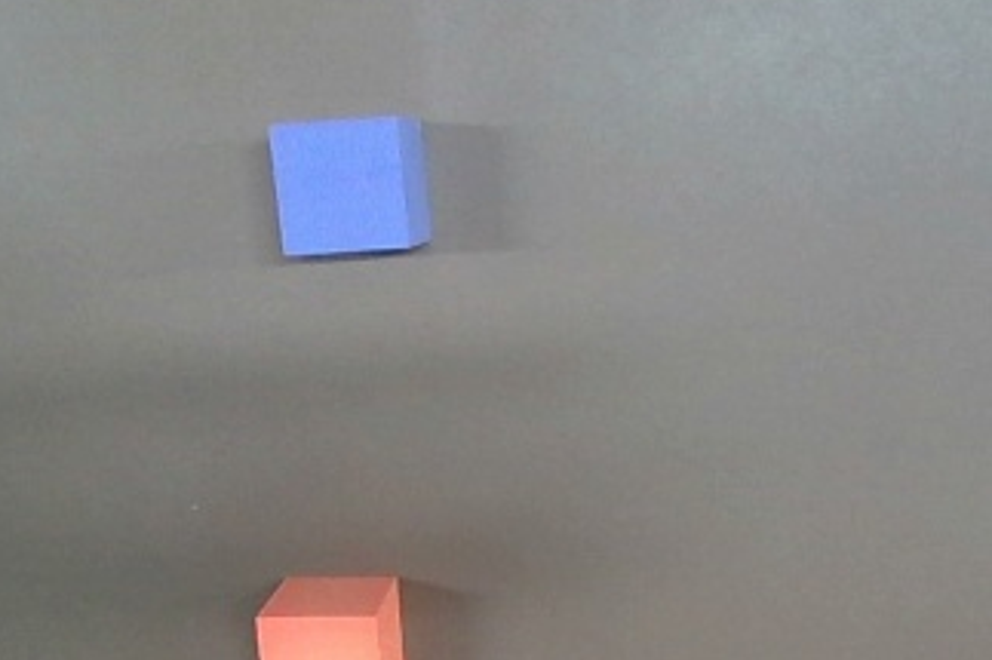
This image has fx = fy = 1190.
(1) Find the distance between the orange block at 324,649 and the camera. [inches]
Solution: 23.7 in
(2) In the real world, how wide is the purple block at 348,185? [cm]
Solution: 7.1 cm
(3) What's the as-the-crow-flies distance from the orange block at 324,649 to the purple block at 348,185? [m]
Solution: 0.231 m
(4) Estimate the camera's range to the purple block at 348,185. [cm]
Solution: 54.4 cm
